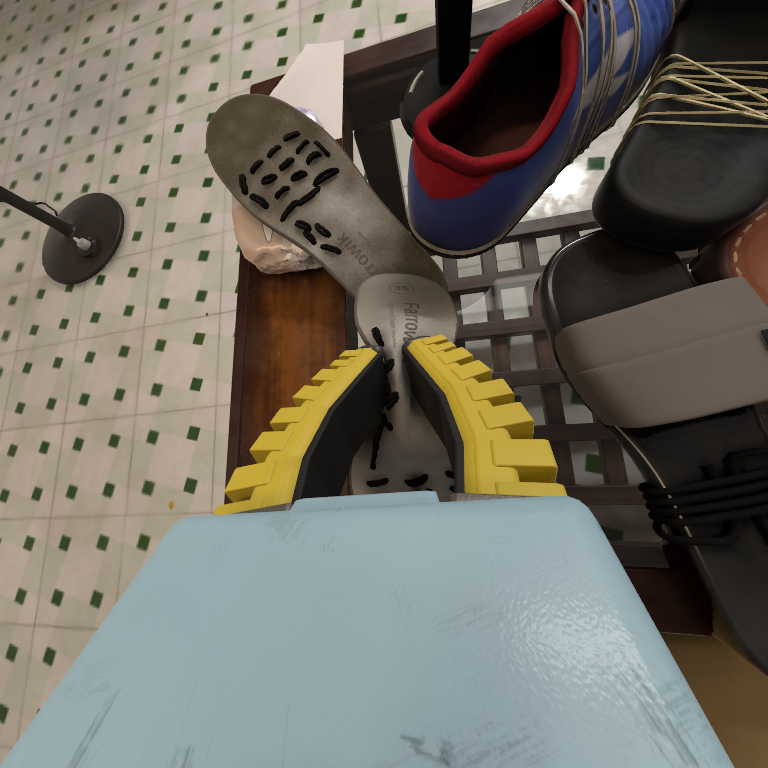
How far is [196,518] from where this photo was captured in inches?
2.31

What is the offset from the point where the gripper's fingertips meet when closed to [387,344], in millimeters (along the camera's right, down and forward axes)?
(-5, -12, -2)

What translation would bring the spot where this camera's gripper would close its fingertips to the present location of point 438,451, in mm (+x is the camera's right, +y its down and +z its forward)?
(19, 38, -6)

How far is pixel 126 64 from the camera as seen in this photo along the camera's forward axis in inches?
42.03

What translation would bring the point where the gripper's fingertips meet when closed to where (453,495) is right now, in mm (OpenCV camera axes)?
(8, 30, -80)

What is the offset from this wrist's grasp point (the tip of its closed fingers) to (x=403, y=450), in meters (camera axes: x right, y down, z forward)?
(0.002, 0.038, -0.005)

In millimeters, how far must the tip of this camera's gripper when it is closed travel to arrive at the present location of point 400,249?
104

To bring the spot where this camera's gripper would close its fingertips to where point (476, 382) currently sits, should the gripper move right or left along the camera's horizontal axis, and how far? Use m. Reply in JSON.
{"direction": "right", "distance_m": 0.023}

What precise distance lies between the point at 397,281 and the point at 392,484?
0.124 metres

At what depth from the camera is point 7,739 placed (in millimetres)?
670

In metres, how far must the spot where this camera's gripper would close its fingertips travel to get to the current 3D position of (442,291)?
0.069

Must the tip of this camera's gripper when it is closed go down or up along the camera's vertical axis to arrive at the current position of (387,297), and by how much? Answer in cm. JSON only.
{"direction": "up", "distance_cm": 4.5}

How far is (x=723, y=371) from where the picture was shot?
12.0 centimetres

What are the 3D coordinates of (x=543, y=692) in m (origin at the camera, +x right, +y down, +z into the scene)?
(0.016, 0.032, 0.029)

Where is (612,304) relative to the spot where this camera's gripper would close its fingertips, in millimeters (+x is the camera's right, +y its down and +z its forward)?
(124, -39, 24)

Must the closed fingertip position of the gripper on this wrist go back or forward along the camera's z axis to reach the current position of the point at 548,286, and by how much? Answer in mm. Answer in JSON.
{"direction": "forward", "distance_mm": 32}

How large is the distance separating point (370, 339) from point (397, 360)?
21 millimetres

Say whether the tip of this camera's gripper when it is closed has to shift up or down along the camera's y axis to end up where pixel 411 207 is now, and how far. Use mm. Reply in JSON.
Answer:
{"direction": "up", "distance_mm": 100}

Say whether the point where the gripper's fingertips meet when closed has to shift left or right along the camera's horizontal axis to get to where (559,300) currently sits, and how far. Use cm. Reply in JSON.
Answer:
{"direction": "right", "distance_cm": 9.7}
